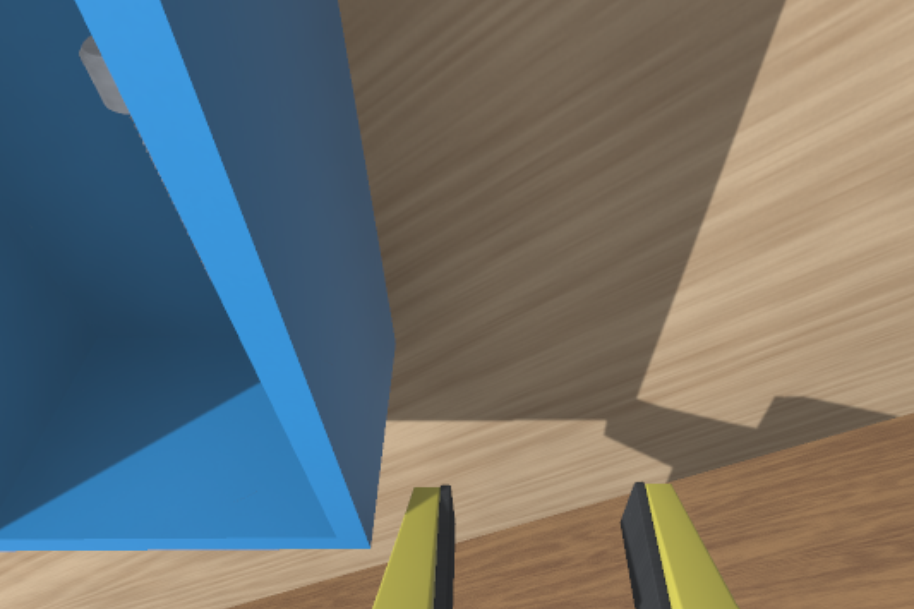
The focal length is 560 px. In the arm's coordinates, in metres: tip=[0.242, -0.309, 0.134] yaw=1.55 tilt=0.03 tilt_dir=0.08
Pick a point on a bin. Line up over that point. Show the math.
Bin: at (114, 289)
Where the gripper would land: (529, 357)
Gap right in the image ≈ -0.090 m
Gap up in the image ≈ 0.028 m
Image right, in the arm's axes = (cos(yaw), sin(yaw)) = (cos(1.55), sin(1.55)) = (0.021, 1.000)
Image up, in the arm's axes = (-sin(yaw), cos(yaw)) = (-1.000, 0.021)
Move = gap right * image right + gap up * image up = -0.090 * (0.021, 1.000) + 0.028 * (-1.000, 0.021) = (-0.030, -0.089) m
Goal = tip + move = (0.242, -0.309) + (-0.030, -0.089) = (0.212, -0.398) m
Length of the move = sqrt((-0.030)^2 + (-0.089)^2) = 0.094 m
Lined up before moving (within 0.02 m)? 0.094 >= 0.02, so no
